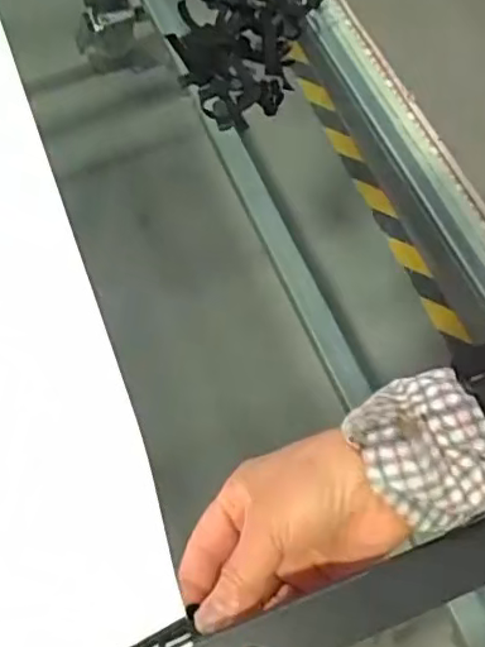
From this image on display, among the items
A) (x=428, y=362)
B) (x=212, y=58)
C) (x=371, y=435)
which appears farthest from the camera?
(x=428, y=362)

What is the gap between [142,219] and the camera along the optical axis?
1348mm

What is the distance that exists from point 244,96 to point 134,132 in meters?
1.124

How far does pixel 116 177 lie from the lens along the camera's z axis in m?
1.455

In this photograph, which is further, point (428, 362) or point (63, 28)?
point (63, 28)

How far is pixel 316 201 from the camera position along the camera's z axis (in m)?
1.450

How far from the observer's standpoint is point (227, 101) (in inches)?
19.87

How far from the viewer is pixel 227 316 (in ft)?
4.643

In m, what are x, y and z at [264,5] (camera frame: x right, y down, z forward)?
(0.017, -0.241, 0.540)

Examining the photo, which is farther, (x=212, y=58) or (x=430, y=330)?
(x=430, y=330)

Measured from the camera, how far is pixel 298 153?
4.522 feet

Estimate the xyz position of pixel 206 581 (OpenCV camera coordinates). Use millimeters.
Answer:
(-17, 122, 340)

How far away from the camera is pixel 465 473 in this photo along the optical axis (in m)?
0.301

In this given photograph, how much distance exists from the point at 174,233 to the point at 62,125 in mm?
430

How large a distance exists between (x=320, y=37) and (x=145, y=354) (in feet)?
3.132

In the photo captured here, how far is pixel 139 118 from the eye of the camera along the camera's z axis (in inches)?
60.79

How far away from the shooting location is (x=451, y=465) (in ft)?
0.993

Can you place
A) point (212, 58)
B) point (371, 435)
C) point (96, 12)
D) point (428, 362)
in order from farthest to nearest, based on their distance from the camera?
point (96, 12)
point (428, 362)
point (212, 58)
point (371, 435)

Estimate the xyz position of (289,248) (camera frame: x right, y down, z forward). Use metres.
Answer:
(0.070, -0.111, 1.050)

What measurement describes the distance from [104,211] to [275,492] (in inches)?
43.83

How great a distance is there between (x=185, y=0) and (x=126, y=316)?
2.939 ft

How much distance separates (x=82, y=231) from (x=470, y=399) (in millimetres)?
1151

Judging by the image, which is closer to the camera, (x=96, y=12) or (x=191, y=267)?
(x=191, y=267)
